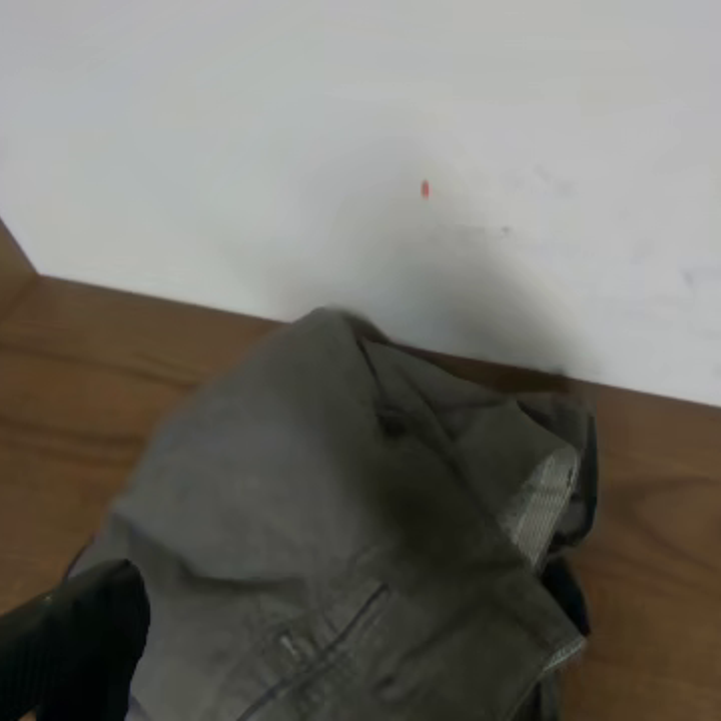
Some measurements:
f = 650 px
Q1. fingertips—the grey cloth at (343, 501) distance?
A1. 30.1 centimetres from the fingertips.

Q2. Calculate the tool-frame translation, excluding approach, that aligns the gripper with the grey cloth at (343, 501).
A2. You'd move 6.7 centimetres to the left and 17.2 centimetres down.

